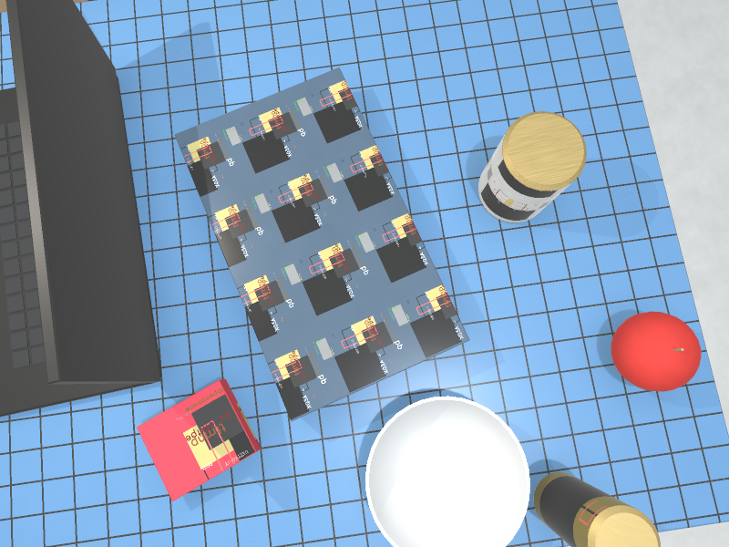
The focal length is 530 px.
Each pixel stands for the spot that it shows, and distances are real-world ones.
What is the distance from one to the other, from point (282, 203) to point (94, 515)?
353 mm

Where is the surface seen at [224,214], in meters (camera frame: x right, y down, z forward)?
(-0.135, -0.057, 0.506)

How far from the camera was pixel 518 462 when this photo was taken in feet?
1.570

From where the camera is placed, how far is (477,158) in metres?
0.573

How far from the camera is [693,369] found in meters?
0.471

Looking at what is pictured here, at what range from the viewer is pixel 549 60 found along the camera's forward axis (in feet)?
1.945

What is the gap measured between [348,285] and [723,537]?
4.452 feet

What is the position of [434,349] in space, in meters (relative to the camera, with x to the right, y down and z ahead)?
(0.064, 0.070, 0.482)

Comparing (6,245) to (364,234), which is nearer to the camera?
(364,234)

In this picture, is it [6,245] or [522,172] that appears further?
[6,245]

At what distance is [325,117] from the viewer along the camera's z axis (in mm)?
523

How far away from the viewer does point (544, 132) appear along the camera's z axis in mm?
460

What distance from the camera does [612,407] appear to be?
525 mm

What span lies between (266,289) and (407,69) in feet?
0.980

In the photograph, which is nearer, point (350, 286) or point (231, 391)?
point (350, 286)

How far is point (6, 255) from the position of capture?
542mm

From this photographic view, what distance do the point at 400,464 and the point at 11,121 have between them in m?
0.548
